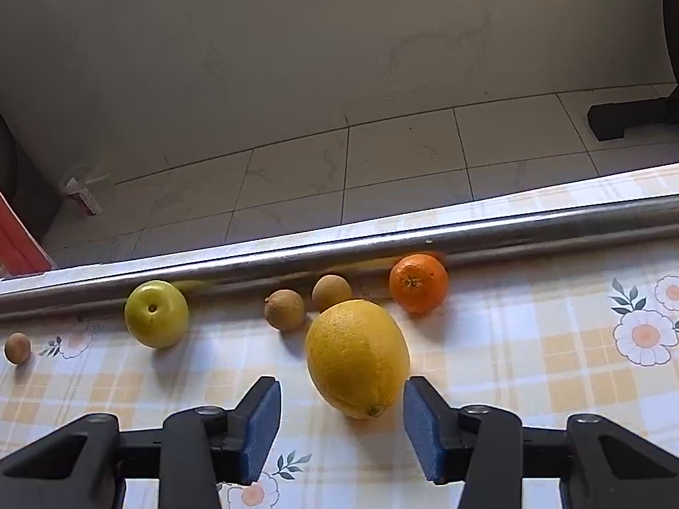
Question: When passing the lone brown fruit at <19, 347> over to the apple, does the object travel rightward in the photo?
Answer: yes

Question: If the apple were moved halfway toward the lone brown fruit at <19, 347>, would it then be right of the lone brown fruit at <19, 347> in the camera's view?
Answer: yes

